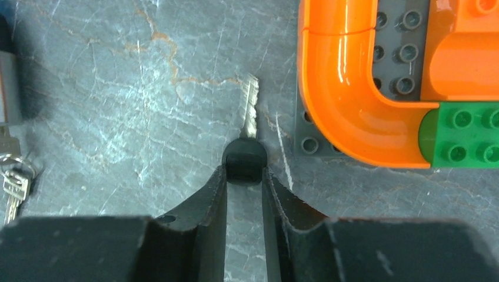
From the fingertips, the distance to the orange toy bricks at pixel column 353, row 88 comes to 7.3 cm.
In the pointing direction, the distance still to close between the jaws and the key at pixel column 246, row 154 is 0.6 cm.
